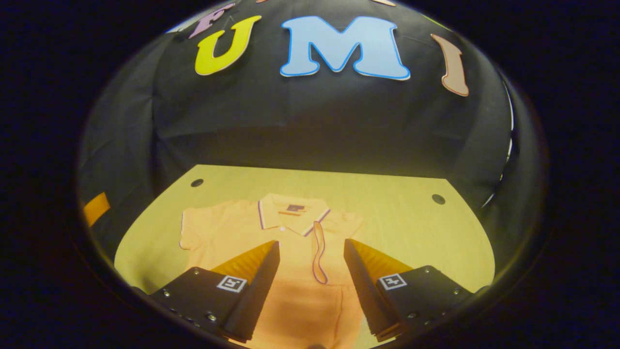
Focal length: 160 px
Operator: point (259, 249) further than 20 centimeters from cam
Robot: no
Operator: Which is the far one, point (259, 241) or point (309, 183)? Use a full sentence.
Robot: Of point (259, 241) and point (309, 183), the one sitting further away is point (309, 183).
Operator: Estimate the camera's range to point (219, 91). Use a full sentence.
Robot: The range from the camera to point (219, 91) is 37.8 centimeters.
